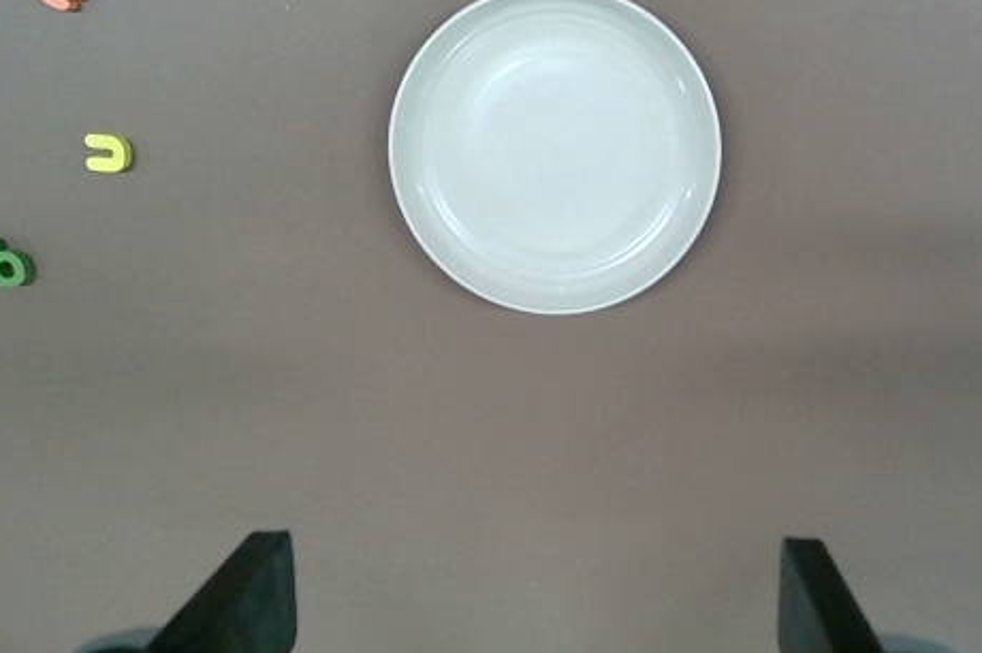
In image space, the end effector points at the plate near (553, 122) after moving up.
The approach depth from the fingertips to the plate is about 35.6 cm.
